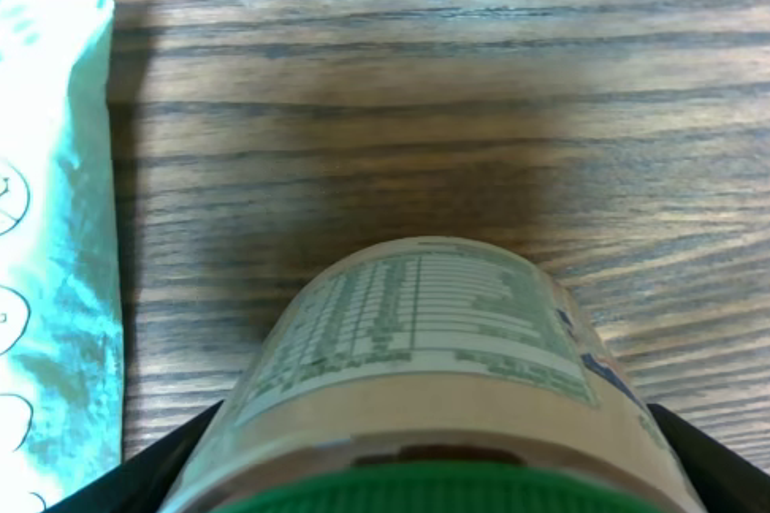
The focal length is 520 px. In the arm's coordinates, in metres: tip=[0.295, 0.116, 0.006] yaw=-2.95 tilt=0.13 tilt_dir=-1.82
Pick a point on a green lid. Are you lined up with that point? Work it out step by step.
Green lid: pixel (436, 494)
Spot straight below the gripper: (442, 384)
Gap right in the image ≈ -0.003 m
Gap up in the image ≈ 0.026 m (as if seen from straight overhead; perspective puts the point's pixel below the landing spot)
Image right, in the arm's axes = (cos(yaw), sin(yaw)) = (cos(-2.95), sin(-2.95)) = (-0.982, -0.190)
Image up, in the arm's axes = (-sin(yaw), cos(yaw)) = (0.190, -0.982)
Move = gap right × image right + gap up × image up = -0.003 × (-0.982, -0.190) + 0.026 × (0.190, -0.982) = (0.008, -0.025) m
Target = tip + move = (0.295, 0.116) + (0.008, -0.025) = (0.303, 0.091) m
Distance to move = √(0.008² + (-0.025)²) = 0.026 m
Lined up (within 0.02 m)? 0.026 ≥ 0.02, so no
